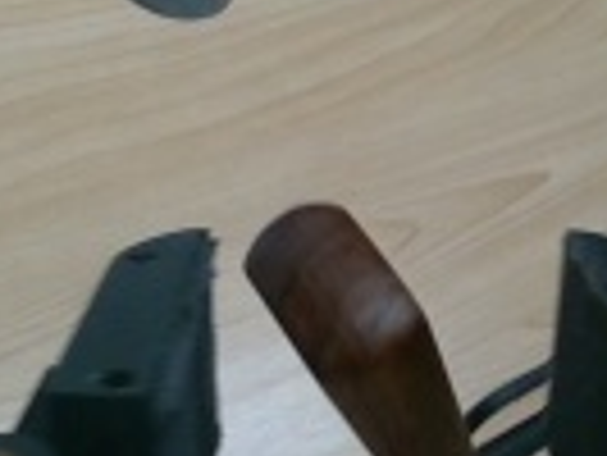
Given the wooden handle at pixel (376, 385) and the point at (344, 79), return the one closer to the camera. The wooden handle at pixel (376, 385)
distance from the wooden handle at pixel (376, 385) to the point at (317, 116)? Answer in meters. 0.294 metres
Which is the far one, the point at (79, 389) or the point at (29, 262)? The point at (29, 262)
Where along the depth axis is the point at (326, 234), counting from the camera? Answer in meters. 0.084 metres
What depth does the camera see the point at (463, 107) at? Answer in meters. 0.400 metres
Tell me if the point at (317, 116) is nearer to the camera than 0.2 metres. No
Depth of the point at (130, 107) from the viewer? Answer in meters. 0.345 metres
